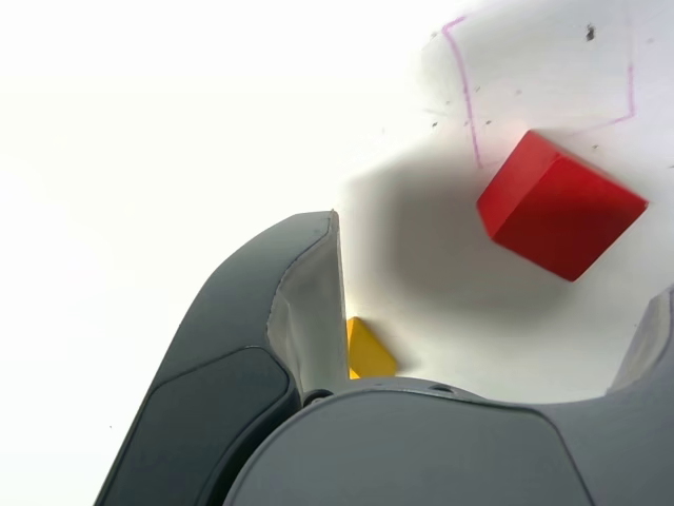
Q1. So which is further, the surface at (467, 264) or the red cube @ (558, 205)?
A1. the surface at (467, 264)

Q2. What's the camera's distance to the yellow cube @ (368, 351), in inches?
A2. 9.2 inches

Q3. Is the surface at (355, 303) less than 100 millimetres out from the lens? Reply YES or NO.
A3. NO

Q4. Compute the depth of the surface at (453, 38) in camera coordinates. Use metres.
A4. 0.166 metres

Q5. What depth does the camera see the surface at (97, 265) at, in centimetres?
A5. 25.0 centimetres

